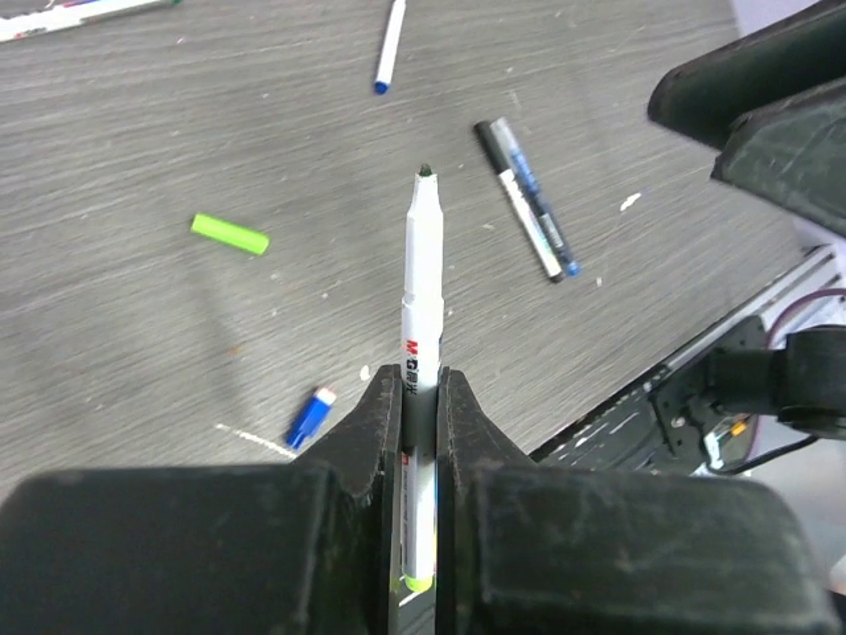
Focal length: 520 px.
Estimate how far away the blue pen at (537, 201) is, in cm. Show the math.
True size: about 14.0 cm
Edge pixels: (497, 121), (575, 274)
Size in the image = sqrt((575 - 497)^2 + (274 - 121)^2) = 172 px
Depth = focal length * true size / size in the image = 520 * 14.0 / 172 = 42.3 cm
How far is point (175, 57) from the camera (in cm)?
29.9
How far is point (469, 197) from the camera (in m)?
0.395
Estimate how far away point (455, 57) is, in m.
0.398
